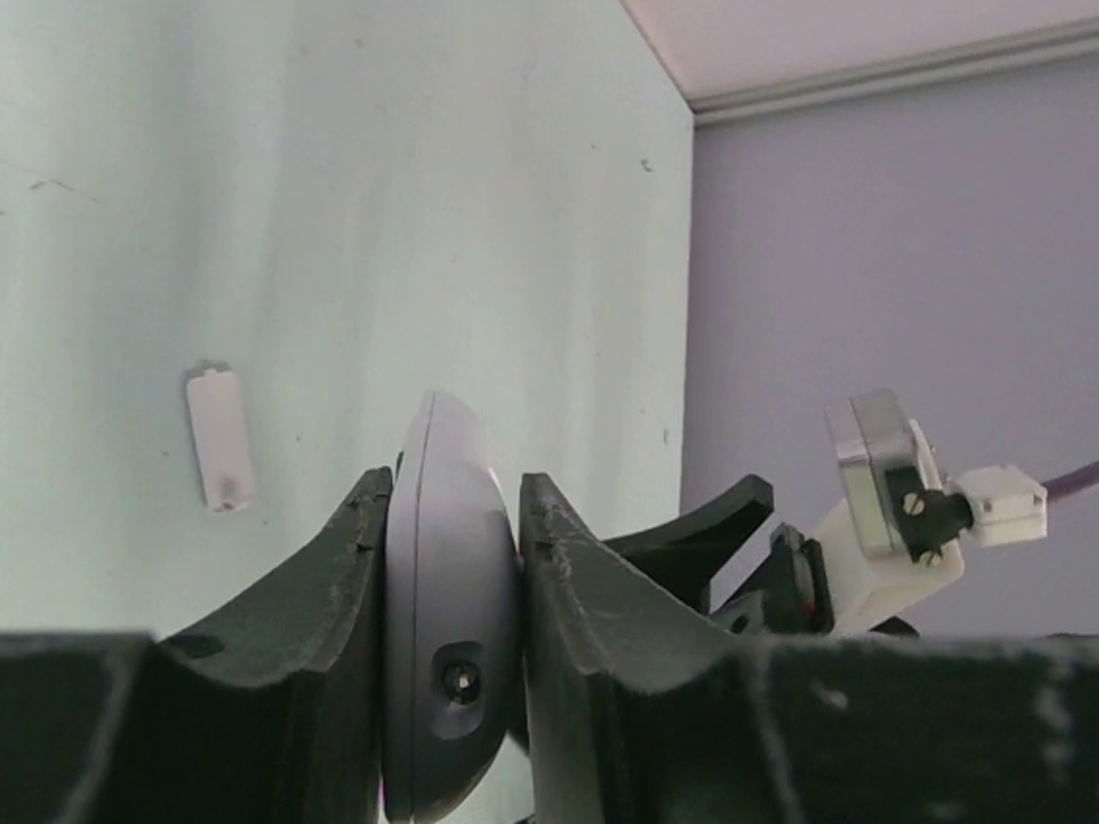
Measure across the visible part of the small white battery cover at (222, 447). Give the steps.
Real size ≈ 6.3 cm
Opposite edges: (209, 371), (233, 511)
Apparent size = √((233 - 209)² + (511 - 371)²) = 142 px
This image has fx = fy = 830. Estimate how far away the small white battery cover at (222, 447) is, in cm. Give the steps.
Distance = focal length · real size / apparent size = 830 · 6.3 / 142 = 36.8 cm
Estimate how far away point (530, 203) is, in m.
0.617
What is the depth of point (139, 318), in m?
0.329
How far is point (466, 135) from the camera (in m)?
0.545
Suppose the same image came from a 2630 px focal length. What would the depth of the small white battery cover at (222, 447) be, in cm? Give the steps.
Distance = focal length · real size / apparent size = 2630 · 6.3 / 142 = 116.7 cm
